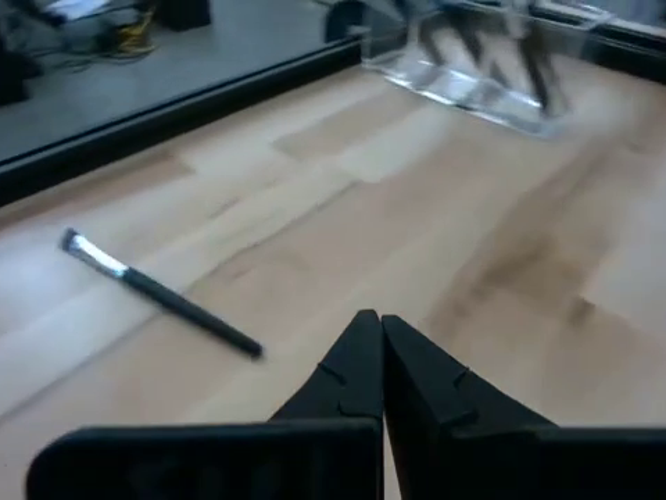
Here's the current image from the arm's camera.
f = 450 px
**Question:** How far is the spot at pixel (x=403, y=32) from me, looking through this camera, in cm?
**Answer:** 38.0

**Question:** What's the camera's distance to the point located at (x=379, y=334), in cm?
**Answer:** 9.1

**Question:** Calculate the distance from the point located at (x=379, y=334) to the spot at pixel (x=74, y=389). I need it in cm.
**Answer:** 14.9

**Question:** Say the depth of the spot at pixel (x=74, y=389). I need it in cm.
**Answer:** 18.0

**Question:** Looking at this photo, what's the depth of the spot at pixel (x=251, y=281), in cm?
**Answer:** 22.4

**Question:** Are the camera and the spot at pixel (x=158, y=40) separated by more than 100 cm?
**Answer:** yes

